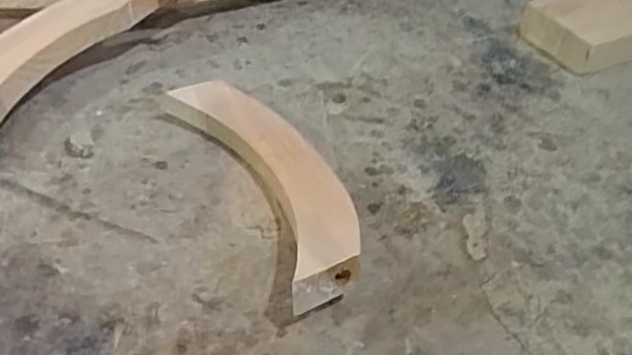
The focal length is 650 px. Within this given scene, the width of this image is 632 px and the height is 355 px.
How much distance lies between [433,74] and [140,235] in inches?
16.49

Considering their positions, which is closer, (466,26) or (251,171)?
(251,171)

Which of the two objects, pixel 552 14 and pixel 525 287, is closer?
pixel 525 287

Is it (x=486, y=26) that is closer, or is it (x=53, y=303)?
(x=53, y=303)

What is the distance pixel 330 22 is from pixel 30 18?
0.373 metres

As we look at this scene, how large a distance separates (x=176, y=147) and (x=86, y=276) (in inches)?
6.98

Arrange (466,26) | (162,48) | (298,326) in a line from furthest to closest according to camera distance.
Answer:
(466,26) > (162,48) > (298,326)

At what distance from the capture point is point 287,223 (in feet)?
1.959

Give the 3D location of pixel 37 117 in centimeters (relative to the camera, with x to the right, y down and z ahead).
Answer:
(-29.7, -6.4, 69.4)

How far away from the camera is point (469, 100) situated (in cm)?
77.3

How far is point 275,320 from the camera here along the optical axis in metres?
0.524

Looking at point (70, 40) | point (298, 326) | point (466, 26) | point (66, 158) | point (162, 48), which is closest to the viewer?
point (298, 326)

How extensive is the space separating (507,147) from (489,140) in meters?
0.021

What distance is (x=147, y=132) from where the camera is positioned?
2.241 feet

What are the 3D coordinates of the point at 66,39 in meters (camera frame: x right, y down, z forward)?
(-0.273, -0.152, 0.712)

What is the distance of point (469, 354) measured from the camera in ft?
1.692

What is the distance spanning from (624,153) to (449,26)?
302 mm

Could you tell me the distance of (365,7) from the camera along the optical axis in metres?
0.925

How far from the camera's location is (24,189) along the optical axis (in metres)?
0.618

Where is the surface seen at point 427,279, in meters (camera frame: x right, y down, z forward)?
(0.097, 0.089, 0.566)

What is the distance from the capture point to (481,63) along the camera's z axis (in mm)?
835

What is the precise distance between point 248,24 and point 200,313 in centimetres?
45.7

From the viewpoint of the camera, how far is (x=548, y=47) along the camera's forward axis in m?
0.864
